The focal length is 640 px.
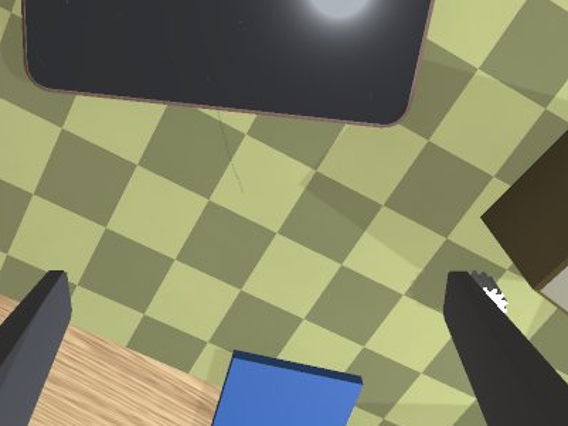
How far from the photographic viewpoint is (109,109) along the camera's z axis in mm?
266

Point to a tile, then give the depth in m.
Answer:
(281, 413), 0.333 m

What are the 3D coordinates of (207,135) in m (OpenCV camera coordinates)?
(-0.033, -0.033, 0.273)

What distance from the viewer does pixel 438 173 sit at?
0.937 ft

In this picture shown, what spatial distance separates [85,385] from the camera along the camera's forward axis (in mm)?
329

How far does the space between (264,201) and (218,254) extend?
0.112 feet

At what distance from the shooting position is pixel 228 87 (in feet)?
0.841

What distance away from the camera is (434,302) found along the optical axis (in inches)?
12.39

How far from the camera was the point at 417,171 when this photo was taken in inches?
11.22

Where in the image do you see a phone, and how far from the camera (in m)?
(223, 6), 0.243 m

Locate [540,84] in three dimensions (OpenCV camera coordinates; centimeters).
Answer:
(10.5, -5.3, 27.0)

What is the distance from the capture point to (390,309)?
0.316m

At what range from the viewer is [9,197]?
0.923ft
